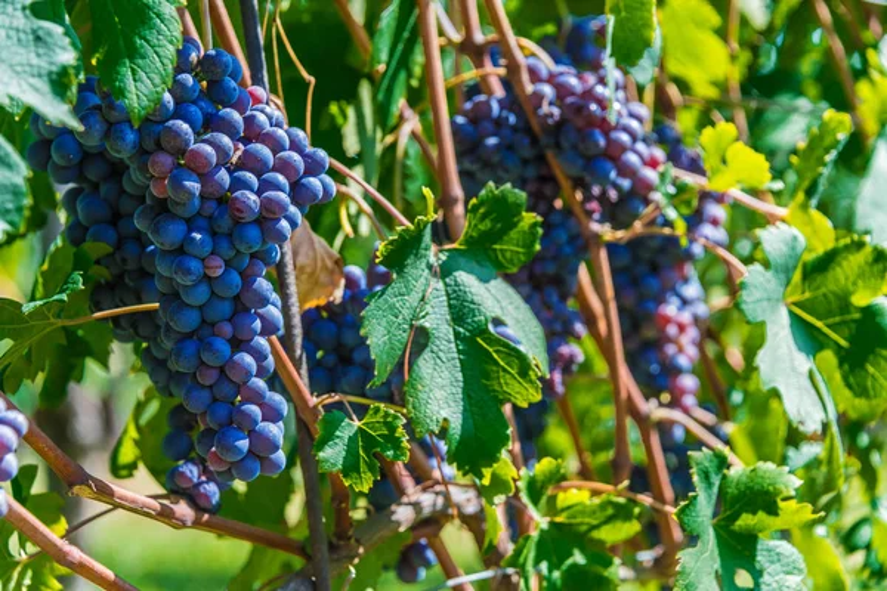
Query: Does the grape leaf at x=460, y=327 surpass 5.6in in width? (Y/N)
Result: N
Query: Does the ripe grape bunch at x=194, y=251 surpass 6.9in in width? (Y/N)
Result: N
Query: Guess the length of the ripe grape bunch at x=194, y=251. Tell me briefly.
Result: It's 7.6in long.
